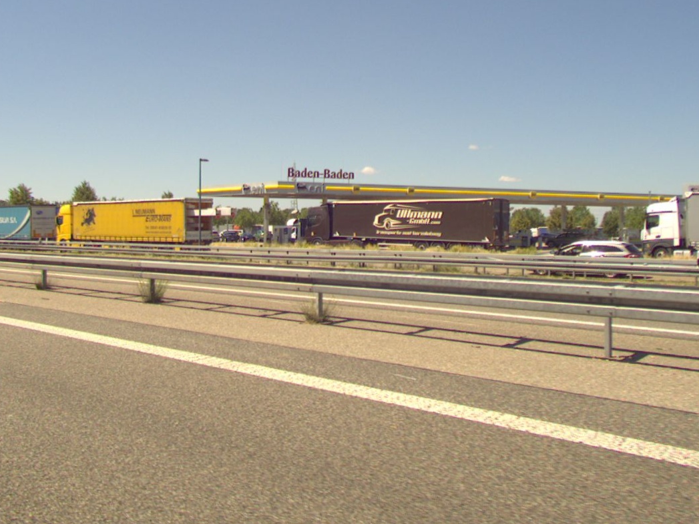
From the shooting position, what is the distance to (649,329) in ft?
32.3

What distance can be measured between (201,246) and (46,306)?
34.3m

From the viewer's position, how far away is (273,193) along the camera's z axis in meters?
57.2

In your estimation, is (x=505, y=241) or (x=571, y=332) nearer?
(x=571, y=332)

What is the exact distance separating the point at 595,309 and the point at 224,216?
127 ft

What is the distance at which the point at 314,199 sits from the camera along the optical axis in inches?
2678

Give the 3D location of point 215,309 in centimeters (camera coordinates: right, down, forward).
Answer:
(-233, 79, 1147)

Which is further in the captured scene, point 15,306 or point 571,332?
point 15,306

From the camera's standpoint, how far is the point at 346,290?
8987mm

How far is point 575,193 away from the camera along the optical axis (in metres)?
70.1

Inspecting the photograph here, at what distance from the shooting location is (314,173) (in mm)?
58568

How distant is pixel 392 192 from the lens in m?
61.4

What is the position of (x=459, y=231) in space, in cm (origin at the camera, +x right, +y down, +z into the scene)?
(744, -210, 4629)

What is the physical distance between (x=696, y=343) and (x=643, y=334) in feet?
2.83

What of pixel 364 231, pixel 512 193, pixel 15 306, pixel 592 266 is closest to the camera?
pixel 15 306

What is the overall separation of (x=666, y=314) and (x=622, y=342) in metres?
1.77

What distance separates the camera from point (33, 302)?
12017mm

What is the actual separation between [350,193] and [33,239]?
93.7ft

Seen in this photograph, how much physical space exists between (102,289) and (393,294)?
8841 millimetres

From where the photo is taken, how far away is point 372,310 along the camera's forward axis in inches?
452

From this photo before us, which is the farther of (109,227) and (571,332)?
(109,227)

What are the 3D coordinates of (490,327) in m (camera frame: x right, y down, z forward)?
(1.95, 0.87, 9.61)

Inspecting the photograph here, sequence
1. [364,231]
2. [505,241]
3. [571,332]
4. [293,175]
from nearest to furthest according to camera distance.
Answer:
[571,332] < [505,241] < [364,231] < [293,175]
